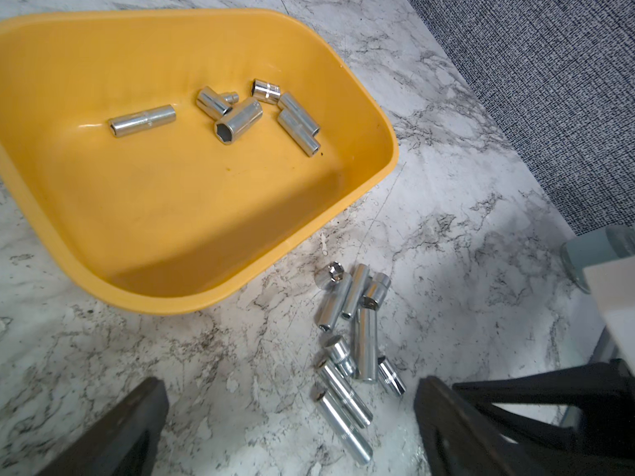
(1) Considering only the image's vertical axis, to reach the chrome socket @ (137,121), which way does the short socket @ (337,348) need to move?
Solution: up
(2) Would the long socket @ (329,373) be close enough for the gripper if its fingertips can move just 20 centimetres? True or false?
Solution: true
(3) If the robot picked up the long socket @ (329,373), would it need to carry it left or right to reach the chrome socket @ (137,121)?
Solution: left
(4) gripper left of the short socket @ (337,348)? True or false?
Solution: true
